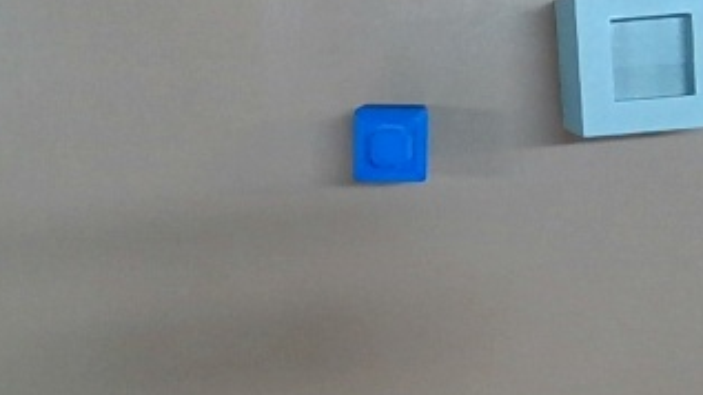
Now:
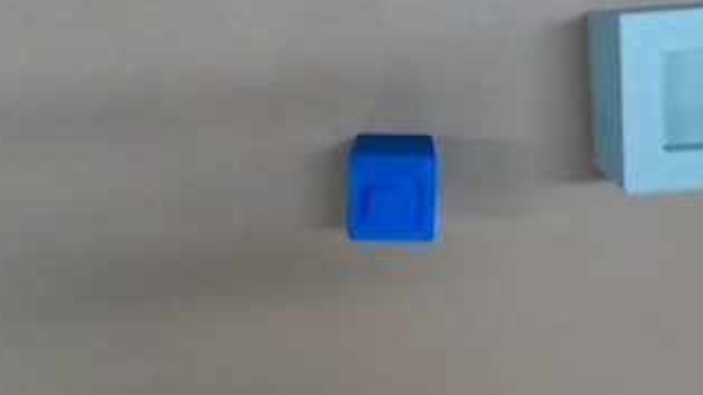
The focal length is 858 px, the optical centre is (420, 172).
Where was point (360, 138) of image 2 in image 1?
[365, 105]
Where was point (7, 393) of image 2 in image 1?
[61, 334]
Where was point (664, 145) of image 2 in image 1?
[614, 97]
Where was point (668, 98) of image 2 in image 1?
[617, 58]
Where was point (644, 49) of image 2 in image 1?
[595, 18]
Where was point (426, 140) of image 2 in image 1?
[421, 105]
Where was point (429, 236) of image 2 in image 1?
[422, 176]
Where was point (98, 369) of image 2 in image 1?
[140, 311]
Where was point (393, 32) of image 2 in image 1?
[393, 18]
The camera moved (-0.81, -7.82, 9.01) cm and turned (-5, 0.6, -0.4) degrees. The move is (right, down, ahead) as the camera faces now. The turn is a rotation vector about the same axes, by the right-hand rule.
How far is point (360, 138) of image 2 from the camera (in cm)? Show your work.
In image 1: (365, 105)
Lens distortion: small
Without the rotation = (365, 105) rotated by (5, -0.6, 0.4) degrees = (356, 28)
Disparity in y = 28 - 138 = -110 px
Pixels from centre = 28 - 172 = -144 px
Depth = (focal length · move down - pixels from centre · move ahead) / disparity = (858 · (-7.82) - (-144) · 9.01) / (-110) = (-6709.56 - (-1297.44)) / (-110) = -5412.12 / (-110) = 49.2 cm
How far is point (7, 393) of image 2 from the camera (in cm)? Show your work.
In image 1: (61, 334)
Lens distortion: small
Without the rotation = (61, 334) rotated by (5, -0.6, 0.4) degrees = (54, 256)
Disparity in y = 256 - 393 = -137 px
Pixels from centre = 256 - 172 = 84 px
Depth = (focal length · move down - pixels from centre · move ahead) / disparity = (858 · (-7.82) - 84 · 9.01) / (-137) = (-6709.56 - 756.84) / (-137) = -7466.4 / (-137) = 54.5 cm
